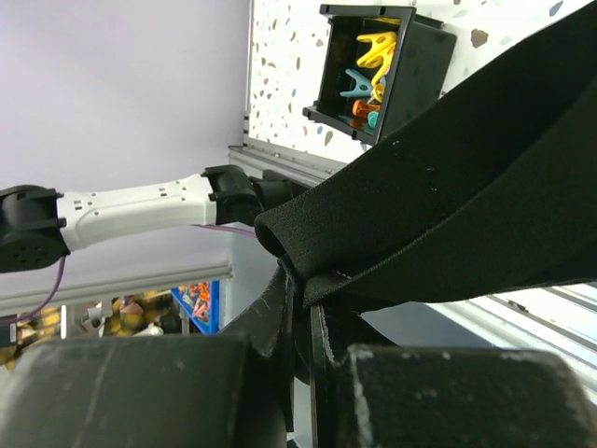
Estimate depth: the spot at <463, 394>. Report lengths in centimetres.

3.1

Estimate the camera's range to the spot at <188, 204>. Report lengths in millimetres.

508

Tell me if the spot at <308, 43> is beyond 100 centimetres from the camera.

no

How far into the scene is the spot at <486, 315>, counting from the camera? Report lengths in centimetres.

34.9

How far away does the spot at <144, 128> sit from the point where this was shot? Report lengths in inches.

29.2

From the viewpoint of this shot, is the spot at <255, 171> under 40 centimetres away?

no

